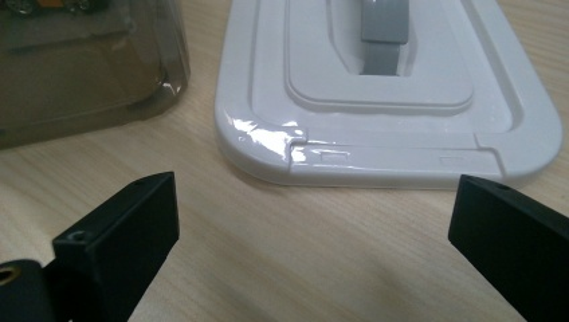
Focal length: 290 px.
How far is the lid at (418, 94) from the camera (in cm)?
14.7
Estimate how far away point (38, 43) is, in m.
0.18
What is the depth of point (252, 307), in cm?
10.7
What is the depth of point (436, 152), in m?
0.13
